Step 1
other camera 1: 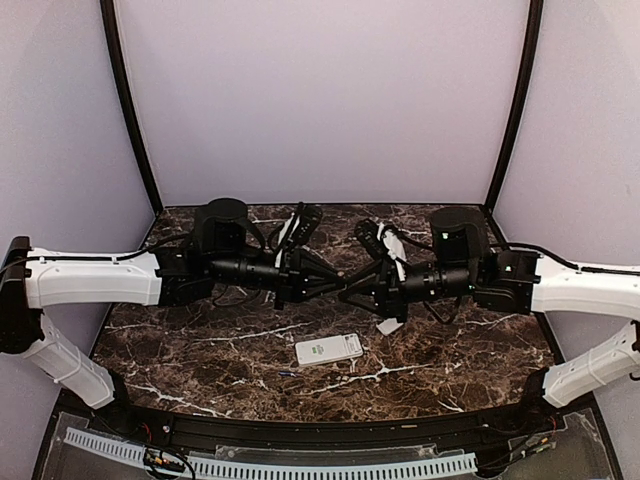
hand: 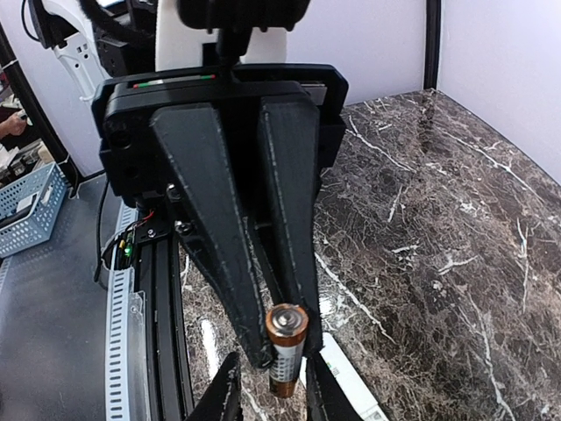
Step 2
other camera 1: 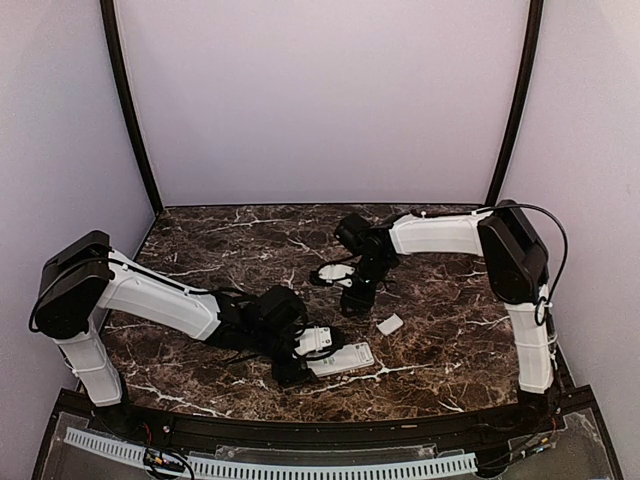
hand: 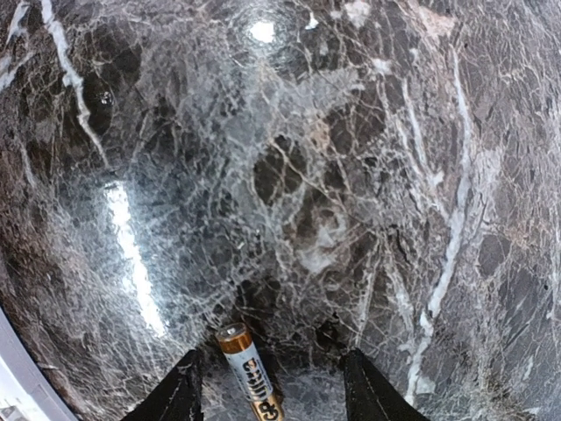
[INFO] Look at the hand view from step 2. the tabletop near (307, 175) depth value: 8.7 centimeters
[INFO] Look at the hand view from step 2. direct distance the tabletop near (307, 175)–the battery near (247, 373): 6.4 centimeters
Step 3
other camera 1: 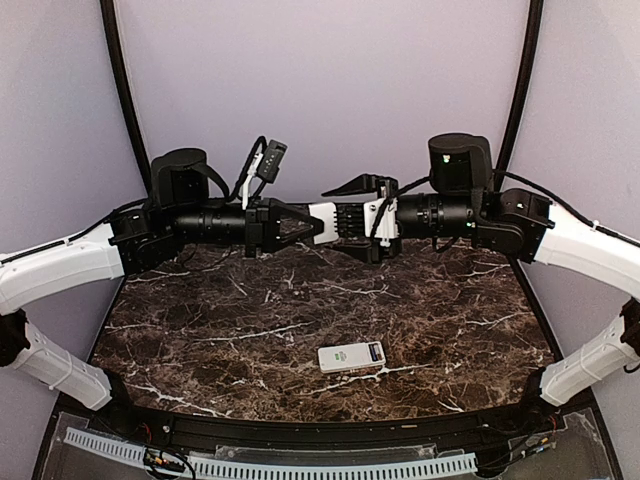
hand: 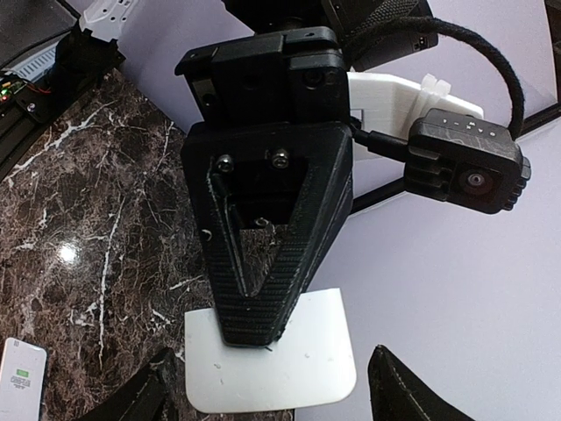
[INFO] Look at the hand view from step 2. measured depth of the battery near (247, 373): 8.6 centimeters
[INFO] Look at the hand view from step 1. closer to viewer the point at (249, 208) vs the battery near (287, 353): the battery near (287, 353)
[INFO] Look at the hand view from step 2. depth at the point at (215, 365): 9.6 centimeters
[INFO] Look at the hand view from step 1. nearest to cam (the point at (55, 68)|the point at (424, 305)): the point at (424, 305)
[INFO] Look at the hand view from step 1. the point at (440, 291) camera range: 33.4 centimeters
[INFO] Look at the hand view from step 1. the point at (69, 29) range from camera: 28.9 centimeters
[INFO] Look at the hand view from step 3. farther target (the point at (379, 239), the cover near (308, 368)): the point at (379, 239)
